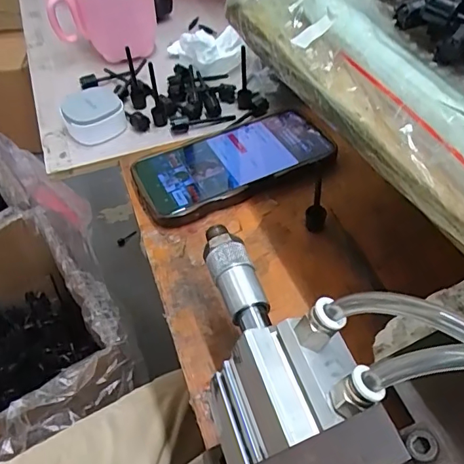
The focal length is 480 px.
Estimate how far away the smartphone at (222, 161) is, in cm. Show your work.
Edge pixels: (140, 201), (325, 135)
Actual span parallel to the image plane ≈ 16.6 cm
Apparent span = √((325 − 140)² + (201 − 135)²) = 196 px
Depth = focal length × actual span / apparent span = 480 × 16.6 / 196 = 40.7 cm
